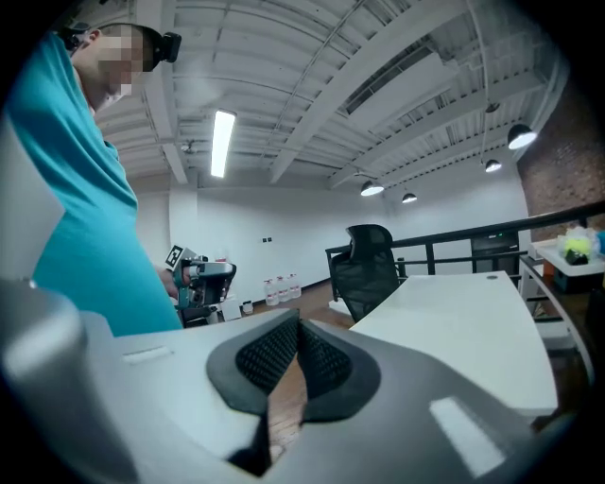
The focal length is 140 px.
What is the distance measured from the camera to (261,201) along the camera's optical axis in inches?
134.17

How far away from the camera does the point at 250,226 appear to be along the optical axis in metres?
3.237

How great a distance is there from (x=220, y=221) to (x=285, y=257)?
1713 millimetres

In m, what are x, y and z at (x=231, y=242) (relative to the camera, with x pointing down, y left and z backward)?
(0.109, 1.568, -3.005)

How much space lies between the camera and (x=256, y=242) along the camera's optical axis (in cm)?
324.6

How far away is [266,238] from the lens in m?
3.351

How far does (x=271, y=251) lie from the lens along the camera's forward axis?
3366mm

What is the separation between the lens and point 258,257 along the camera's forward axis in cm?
322.0

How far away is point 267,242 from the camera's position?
3348 mm

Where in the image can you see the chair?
(366, 270)

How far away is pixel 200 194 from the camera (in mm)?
2821

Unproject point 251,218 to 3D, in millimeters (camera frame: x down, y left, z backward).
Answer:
(-440, 1172, -3265)
